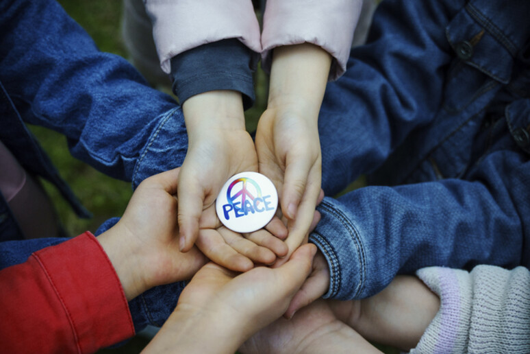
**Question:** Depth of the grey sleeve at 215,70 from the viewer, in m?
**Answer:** It's roughly 0.486 m from the lens.

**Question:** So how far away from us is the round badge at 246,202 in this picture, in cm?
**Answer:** Roughly 46.8 cm from the viewpoint.

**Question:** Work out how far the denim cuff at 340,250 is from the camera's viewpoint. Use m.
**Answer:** 0.462 m from the camera.

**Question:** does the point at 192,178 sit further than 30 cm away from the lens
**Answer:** yes

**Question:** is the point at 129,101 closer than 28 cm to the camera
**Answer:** no

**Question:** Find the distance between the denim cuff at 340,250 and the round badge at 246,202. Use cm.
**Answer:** Straight line: 8.4 cm.

